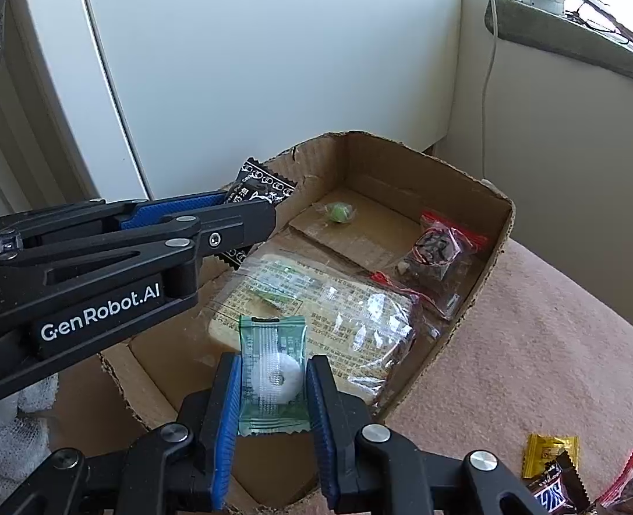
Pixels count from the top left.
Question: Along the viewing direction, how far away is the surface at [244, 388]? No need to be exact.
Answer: 11 cm.

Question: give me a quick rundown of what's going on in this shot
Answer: A black and blue gripper is holding a small green-and-clear wrapped item over an open cardboard box. The box already has a few wrapped snacks in it, and another black gripper arm marked GenRobot.AI reaches in from the left. A few more wrapped candies sit outside the box at the lower right.

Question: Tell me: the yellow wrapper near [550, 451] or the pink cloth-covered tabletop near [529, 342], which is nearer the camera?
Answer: The yellow wrapper.

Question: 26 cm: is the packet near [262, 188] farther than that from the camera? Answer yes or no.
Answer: No.

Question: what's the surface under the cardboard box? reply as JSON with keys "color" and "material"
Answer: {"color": "pink", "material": "fabric"}

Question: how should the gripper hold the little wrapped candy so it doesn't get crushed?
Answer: Light, even squeeze from both sides

